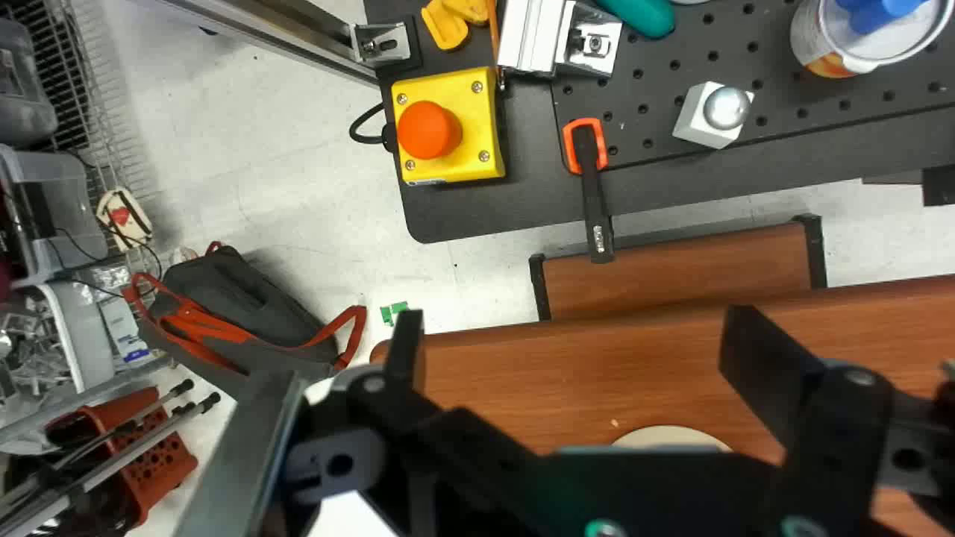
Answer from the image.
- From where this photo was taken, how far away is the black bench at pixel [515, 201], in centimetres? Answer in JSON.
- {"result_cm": 45.8}
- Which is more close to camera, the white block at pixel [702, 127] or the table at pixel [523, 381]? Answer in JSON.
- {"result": "white block"}
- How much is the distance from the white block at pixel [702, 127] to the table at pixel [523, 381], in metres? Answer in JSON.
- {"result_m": 0.226}
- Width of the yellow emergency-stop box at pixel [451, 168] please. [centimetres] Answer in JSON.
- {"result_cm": 7.5}
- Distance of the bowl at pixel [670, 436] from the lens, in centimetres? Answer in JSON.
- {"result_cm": 40.5}
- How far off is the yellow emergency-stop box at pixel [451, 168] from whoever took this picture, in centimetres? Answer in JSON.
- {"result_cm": 42.1}
